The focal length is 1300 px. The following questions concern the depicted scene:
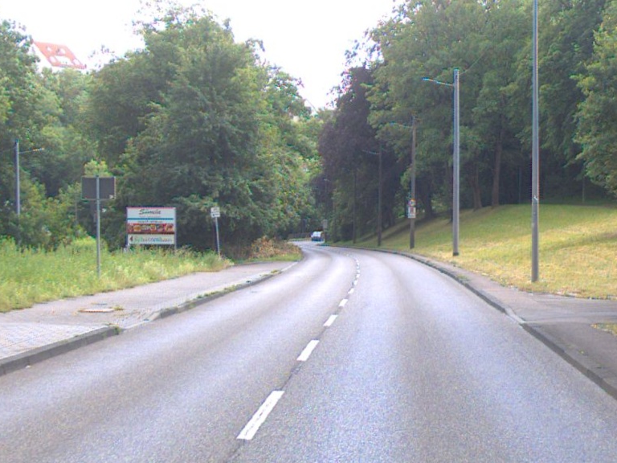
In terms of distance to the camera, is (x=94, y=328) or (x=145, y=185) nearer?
(x=94, y=328)

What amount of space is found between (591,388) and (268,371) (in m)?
3.91

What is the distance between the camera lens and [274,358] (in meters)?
16.7

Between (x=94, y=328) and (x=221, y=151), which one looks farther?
(x=221, y=151)

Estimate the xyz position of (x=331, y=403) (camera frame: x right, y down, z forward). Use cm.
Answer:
(21, 153, 1212)

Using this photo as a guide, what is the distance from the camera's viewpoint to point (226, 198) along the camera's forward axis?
74.6 meters

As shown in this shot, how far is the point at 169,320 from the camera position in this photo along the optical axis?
25.6m

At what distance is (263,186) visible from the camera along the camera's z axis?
74.2 m

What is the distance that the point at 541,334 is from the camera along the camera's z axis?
1913 centimetres

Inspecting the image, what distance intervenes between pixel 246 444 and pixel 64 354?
818 cm

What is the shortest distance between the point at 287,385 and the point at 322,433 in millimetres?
3237

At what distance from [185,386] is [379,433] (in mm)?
3923

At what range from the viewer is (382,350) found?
1768 centimetres

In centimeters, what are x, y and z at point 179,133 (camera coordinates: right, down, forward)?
(-726, -529, 7479)

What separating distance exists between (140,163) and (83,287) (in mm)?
47148

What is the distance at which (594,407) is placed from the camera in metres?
11.4

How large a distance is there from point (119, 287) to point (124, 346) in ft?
50.6

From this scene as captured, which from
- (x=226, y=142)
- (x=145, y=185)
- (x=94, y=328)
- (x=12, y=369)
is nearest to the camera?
(x=12, y=369)

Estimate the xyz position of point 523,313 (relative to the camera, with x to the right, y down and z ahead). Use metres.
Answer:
(4.05, 1.48, 24.24)

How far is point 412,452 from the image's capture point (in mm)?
9275

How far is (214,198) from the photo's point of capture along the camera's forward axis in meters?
72.3

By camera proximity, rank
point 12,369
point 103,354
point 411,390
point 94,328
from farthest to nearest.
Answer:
point 94,328 > point 103,354 > point 12,369 > point 411,390

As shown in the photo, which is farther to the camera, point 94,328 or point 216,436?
point 94,328
